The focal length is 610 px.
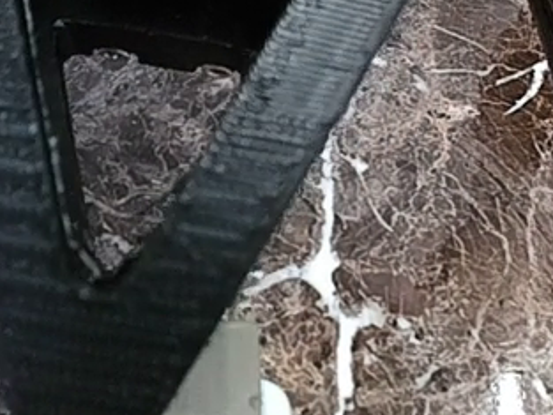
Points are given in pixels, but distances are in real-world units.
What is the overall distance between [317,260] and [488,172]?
3.54 inches

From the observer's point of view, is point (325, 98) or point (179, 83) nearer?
point (325, 98)

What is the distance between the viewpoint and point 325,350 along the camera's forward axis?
0.688ft

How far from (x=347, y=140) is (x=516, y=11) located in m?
0.161

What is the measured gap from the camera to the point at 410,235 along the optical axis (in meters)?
0.240

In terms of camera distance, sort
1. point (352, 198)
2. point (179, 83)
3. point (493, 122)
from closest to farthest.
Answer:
point (352, 198), point (493, 122), point (179, 83)

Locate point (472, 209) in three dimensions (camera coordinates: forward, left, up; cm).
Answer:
(24.6, -8.2, 0.0)

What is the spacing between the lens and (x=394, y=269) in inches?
9.07

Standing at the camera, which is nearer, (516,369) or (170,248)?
(170,248)

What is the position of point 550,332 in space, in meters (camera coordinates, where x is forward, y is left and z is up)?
(0.208, -0.103, -0.045)

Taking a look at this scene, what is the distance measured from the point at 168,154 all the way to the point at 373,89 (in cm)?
10.6

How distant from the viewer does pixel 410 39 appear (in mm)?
324

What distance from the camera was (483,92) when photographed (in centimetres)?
29.3

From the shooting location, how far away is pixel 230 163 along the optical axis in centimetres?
5.7

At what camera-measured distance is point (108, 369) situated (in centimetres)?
5.6

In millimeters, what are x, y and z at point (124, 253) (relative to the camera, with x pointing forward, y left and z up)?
(241, 62, -19)

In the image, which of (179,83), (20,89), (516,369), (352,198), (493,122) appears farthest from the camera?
(179,83)

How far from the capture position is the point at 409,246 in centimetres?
23.6

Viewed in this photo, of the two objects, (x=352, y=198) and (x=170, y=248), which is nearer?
(x=170, y=248)

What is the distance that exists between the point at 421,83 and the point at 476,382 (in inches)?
6.23

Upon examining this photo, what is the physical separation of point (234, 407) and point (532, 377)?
6.19 inches

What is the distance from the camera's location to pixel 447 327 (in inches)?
8.36

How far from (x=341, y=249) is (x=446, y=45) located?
0.151 meters
